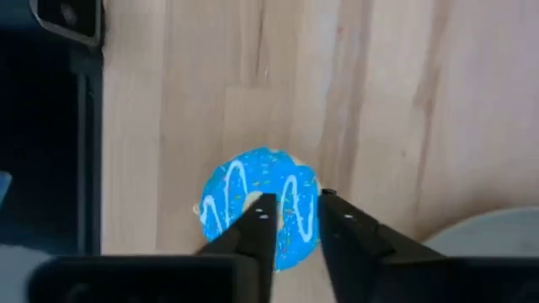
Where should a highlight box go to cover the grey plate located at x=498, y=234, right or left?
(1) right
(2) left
1

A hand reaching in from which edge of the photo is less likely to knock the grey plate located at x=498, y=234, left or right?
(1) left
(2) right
1

